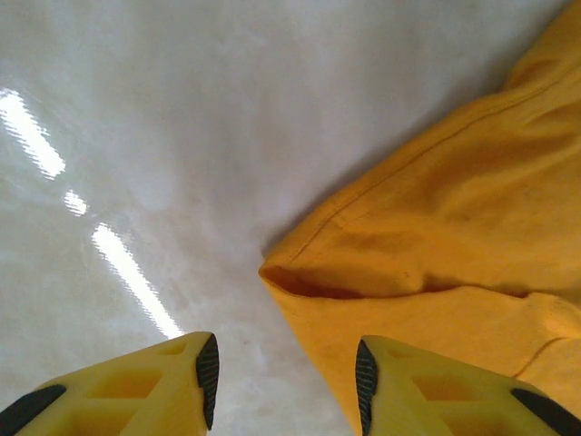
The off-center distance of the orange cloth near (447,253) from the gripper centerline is 6.7 centimeters to the right.
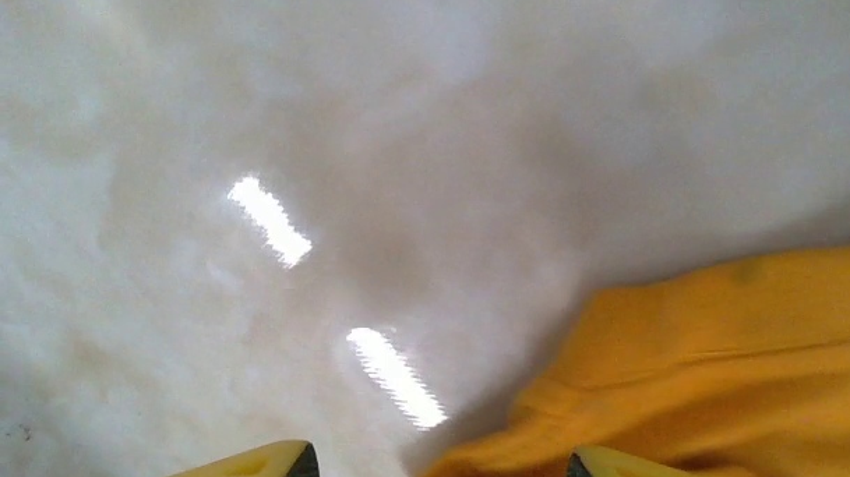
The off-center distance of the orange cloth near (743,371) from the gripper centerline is 6.3 centimeters to the right.
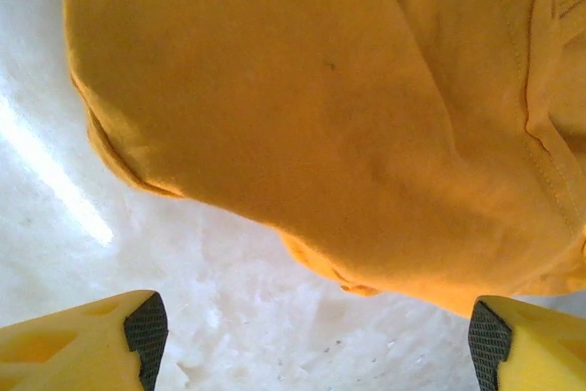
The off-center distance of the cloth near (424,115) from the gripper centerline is 3.7 centimeters to the right.
